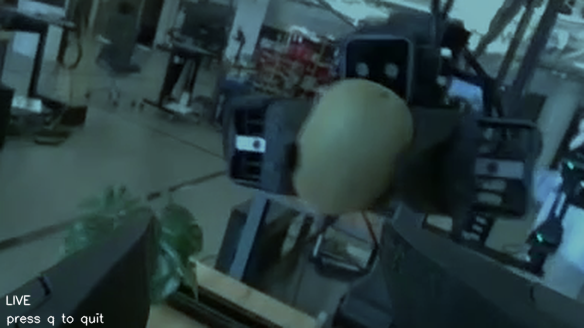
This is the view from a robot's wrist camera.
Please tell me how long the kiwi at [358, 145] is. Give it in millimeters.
About 68 mm.
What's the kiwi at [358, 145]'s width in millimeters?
About 48 mm.
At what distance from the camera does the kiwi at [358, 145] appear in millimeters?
About 221 mm.
